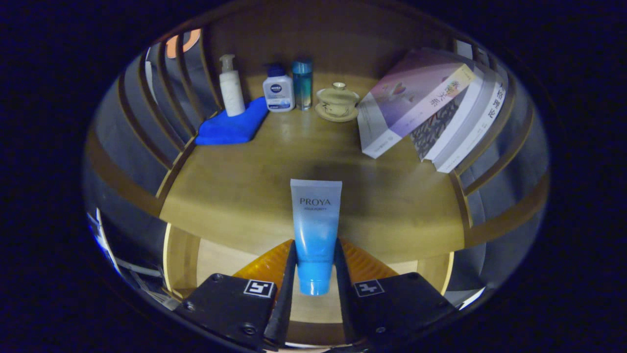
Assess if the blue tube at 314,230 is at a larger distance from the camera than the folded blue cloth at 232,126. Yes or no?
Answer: No.
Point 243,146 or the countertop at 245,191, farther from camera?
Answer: Point 243,146 is the more distant one.
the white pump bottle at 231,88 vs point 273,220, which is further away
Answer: The white pump bottle at 231,88 is the more distant one.
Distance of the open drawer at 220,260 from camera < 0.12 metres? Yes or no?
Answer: No.
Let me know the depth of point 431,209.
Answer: Roughly 0.188 metres.
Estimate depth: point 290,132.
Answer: About 0.274 metres from the camera.
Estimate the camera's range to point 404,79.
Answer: 0.163 metres or so.
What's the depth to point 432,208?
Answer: 0.189 metres, roughly.
